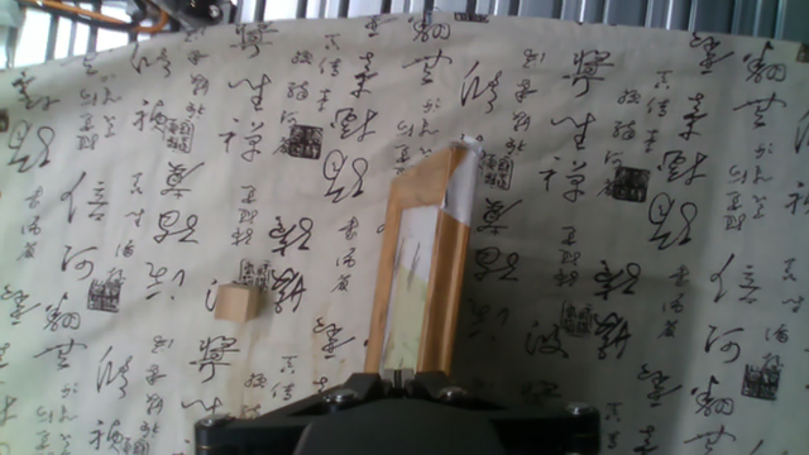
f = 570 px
Q: What does the cube @ 237,296 measure across (meters)?
A: 0.04 m.
Q: depth of the cube @ 237,296
(Unit: meters)
A: 0.51 m.
